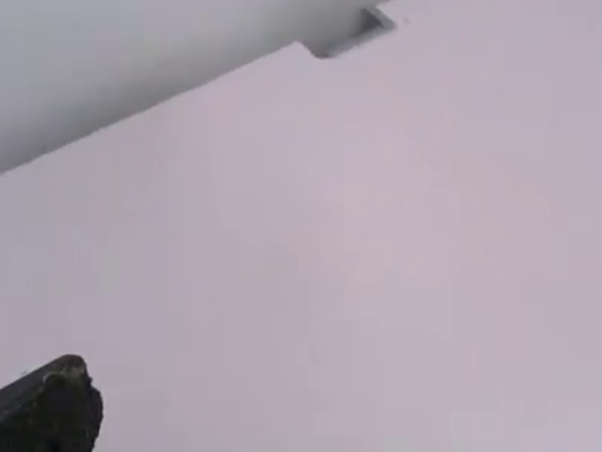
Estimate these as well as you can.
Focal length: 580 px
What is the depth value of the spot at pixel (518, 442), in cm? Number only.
24.0

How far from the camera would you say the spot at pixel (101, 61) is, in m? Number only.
0.381

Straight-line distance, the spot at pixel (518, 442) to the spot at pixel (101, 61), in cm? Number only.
32.7

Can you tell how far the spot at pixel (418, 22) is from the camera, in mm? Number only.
410

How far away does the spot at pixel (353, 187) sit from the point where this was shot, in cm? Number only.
33.0

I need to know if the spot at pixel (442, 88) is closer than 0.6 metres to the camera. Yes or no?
yes

